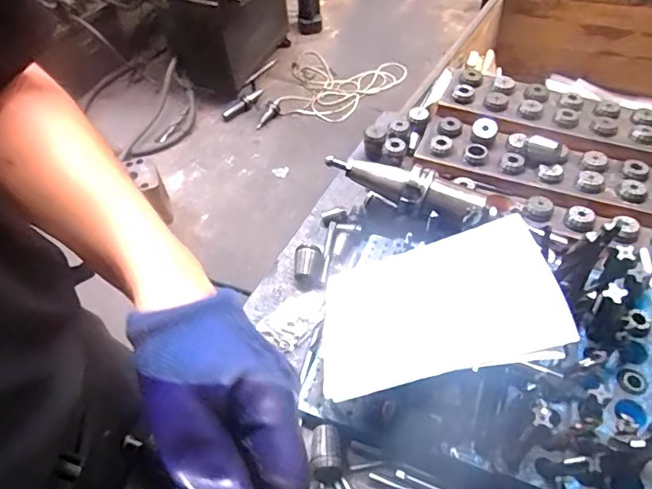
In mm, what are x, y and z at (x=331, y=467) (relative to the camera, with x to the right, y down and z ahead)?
(5, 196, 447)

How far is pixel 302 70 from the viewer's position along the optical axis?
217.2cm

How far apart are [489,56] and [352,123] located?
0.717 meters

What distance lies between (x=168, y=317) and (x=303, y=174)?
1611 millimetres

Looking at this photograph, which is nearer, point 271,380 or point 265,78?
point 271,380

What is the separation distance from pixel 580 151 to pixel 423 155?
190mm

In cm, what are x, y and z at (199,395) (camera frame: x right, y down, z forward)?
(-6.3, 7.5, 25.2)

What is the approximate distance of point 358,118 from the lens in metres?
2.005

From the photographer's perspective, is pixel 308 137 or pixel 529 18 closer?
pixel 529 18

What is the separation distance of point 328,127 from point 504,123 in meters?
1.374

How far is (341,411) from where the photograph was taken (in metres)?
0.471

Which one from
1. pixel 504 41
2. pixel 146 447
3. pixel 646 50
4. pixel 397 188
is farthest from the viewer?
pixel 504 41

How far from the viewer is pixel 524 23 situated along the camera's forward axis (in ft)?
4.677

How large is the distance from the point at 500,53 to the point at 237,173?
95.7 centimetres

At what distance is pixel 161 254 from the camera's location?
295 mm

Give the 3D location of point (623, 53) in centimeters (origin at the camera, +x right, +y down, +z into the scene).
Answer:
(78.2, -50.4, 134.0)

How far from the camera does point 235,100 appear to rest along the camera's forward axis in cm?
206.7

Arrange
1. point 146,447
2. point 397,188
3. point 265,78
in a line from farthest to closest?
point 265,78, point 397,188, point 146,447

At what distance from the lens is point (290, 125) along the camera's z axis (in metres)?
2.016

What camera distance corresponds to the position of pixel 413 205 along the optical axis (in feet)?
1.944

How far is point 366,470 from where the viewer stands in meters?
0.462

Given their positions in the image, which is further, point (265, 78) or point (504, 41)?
point (265, 78)

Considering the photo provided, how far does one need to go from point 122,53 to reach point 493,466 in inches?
87.60
